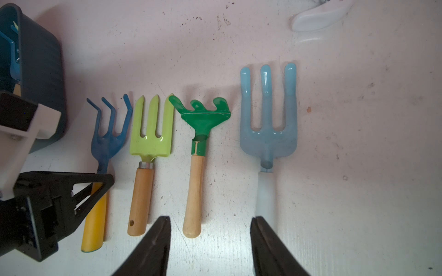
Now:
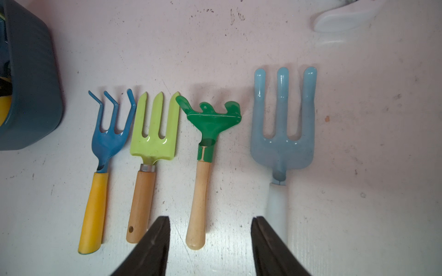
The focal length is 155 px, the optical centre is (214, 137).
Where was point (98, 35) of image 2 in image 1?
[98, 46]
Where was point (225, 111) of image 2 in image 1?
[215, 108]
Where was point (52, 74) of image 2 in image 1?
[55, 84]
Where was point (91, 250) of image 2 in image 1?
[94, 248]
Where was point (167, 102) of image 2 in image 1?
[162, 104]
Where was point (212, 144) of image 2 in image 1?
[205, 139]
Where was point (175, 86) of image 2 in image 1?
[169, 88]
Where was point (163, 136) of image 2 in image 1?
[159, 135]
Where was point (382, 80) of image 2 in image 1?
[357, 71]
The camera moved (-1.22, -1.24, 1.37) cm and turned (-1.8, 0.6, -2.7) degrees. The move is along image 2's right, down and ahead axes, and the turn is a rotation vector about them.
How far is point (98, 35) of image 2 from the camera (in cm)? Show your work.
Match in image 1: (98, 46)
Lens distortion: small, but non-square pixels can throw off triangulation
Estimated depth ≈ 27.3 cm
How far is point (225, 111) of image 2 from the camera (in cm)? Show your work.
Match in image 1: (215, 108)
Lens distortion: small
Without the rotation = (215, 108) rotated by (1.8, -0.6, 2.7) degrees = (215, 103)
Shift in x = 215 - 225 = -10 px
Pixels from centre = 215 - 214 = 1 px
Depth = (focal length × move right - pixels from centre × move ahead) / shift = (155 × (-1.22) - 1 × 1.37) / (-10) = (-189.1 - 1.37) / (-10) = -190.47 / (-10) = 19.0 cm
